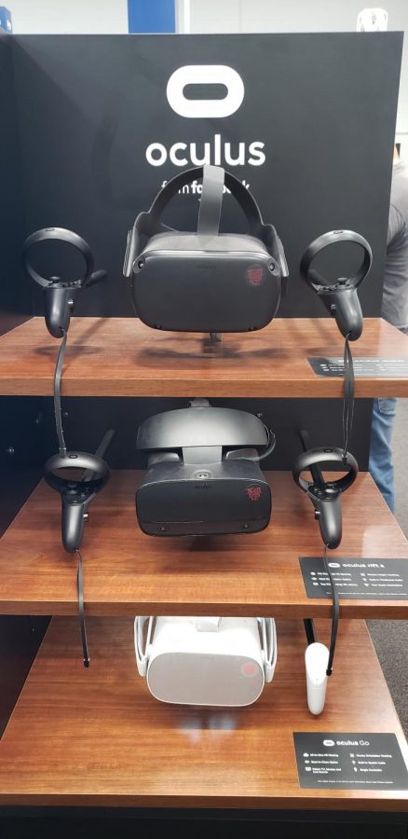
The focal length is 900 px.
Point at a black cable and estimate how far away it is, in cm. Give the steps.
Location: (333, 614)
Edges: (326, 544), (331, 674)
Size in pixels = sqrt((331 - 326)^2 + (674 - 544)^2) = 130 px
Real size: about 15.8 cm
Depth = focal length * real size / size in pixels = 900 * 15.8 / 130 = 109.4 cm
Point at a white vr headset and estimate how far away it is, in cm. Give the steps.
Location: (205, 659)
Edges: (136, 655), (276, 661)
Size in pixels = sqrt((276 - 136)^2 + (661 - 655)^2) = 140 px
Real size: about 19.6 cm
Depth = focal length * real size / size in pixels = 900 * 19.6 / 140 = 126.0 cm
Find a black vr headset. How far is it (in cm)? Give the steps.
Location: (205, 263)
Edges: (129, 233), (279, 291)
Size in pixels = sqrt((279 - 129)^2 + (291 - 233)^2) = 161 px
Real size: about 18.5 cm
Depth = focal length * real size / size in pixels = 900 * 18.5 / 161 = 103.4 cm
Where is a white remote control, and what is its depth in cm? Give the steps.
Location: (316, 676)
Edges: (316, 714), (317, 642)
Size in pixels = sqrt((317 - 316)^2 + (714 - 642)^2) = 72 px
Real size: about 10.2 cm
Depth = focal length * real size / size in pixels = 900 * 10.2 / 72 = 127.5 cm
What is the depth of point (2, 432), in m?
1.263
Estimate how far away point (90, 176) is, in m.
1.281
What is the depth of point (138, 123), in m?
1.254
